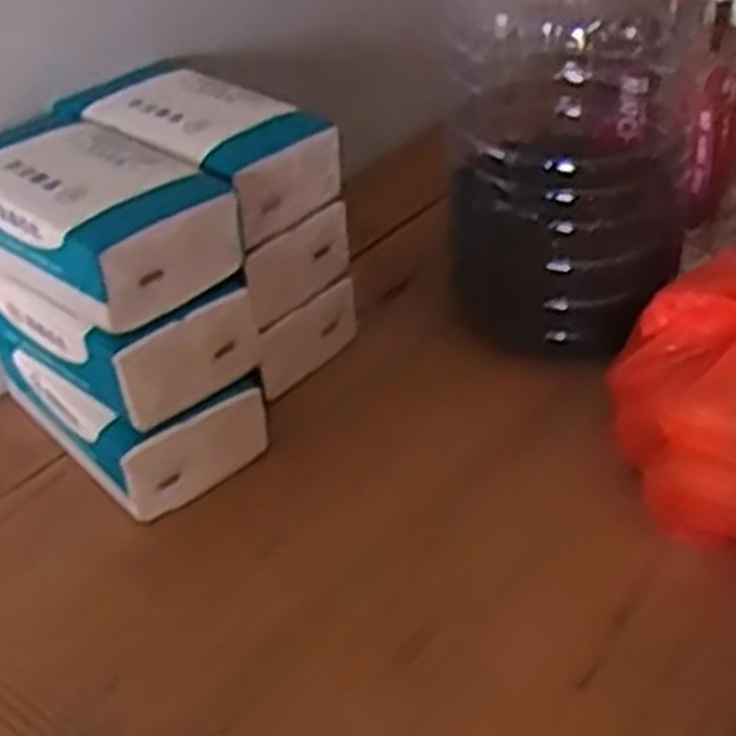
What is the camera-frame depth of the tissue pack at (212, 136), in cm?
67.6
